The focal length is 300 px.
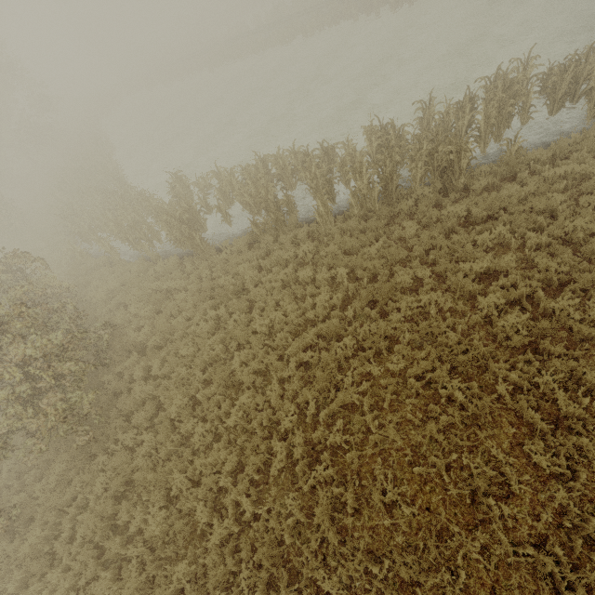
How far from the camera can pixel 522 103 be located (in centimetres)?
1041

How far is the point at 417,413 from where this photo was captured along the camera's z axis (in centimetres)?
638

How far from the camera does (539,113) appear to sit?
36.8 ft

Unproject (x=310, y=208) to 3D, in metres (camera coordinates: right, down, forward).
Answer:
(0.56, -3.71, 12.45)

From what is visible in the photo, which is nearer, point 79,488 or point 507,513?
point 507,513

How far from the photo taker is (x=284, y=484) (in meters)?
6.65

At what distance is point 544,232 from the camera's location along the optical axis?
24.4 feet

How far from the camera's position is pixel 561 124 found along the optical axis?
10.3 m

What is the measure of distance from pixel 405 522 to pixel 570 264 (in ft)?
22.8

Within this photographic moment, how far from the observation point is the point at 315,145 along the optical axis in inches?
647

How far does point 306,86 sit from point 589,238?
21552 mm

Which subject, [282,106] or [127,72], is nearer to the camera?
[282,106]

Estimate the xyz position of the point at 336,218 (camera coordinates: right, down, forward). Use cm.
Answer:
(147, -299, 1132)

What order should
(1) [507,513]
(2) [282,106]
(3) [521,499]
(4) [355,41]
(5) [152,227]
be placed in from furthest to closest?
(4) [355,41] → (2) [282,106] → (5) [152,227] → (3) [521,499] → (1) [507,513]

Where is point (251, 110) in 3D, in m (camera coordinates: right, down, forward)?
(-3.61, -14.68, 23.31)

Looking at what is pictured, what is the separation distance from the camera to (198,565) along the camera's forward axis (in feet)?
20.7

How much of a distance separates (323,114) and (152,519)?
67.5 feet

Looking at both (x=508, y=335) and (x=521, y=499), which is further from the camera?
(x=508, y=335)

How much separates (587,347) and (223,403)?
27.2 ft

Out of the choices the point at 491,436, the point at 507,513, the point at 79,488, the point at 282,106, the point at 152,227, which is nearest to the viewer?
the point at 507,513

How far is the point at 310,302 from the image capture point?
9070 millimetres

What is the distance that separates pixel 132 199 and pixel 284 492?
16.3 meters
